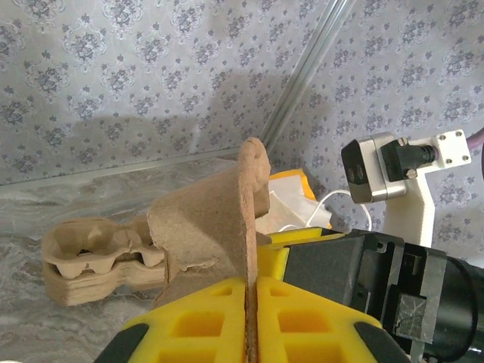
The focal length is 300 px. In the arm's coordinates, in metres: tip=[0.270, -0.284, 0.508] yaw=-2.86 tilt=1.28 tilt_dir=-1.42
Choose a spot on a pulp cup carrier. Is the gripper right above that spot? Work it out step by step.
Pulp cup carrier: at (208, 227)
Going straight down, the gripper lands at: (249, 293)
Gap right in the image ≈ -0.015 m
Gap up in the image ≈ 0.025 m
Image right, in the arm's axes = (cos(yaw), sin(yaw)) = (cos(-2.86), sin(-2.86)) = (-0.961, -0.278)
Image up, in the arm's axes = (-sin(yaw), cos(yaw)) = (0.278, -0.961)
Move = gap right × image right + gap up × image up = -0.015 × (-0.961, -0.278) + 0.025 × (0.278, -0.961) = (0.021, -0.020) m
Goal = tip + move = (0.270, -0.284) + (0.021, -0.020) = (0.291, -0.304) m
Length of the move = √(0.021² + (-0.020)²) = 0.029 m
Lined up (within 0.02 m)? 0.029 ≥ 0.02, so no
